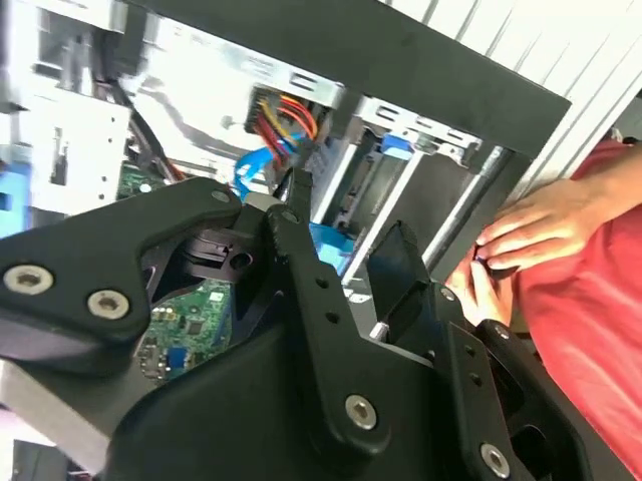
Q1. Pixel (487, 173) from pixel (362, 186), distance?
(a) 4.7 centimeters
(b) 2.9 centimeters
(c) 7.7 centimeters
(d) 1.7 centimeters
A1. (c) 7.7 centimeters

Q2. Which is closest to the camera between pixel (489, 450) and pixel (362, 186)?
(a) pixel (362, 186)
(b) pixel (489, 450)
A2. (b) pixel (489, 450)

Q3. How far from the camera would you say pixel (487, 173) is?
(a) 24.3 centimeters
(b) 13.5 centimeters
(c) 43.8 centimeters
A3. (a) 24.3 centimeters

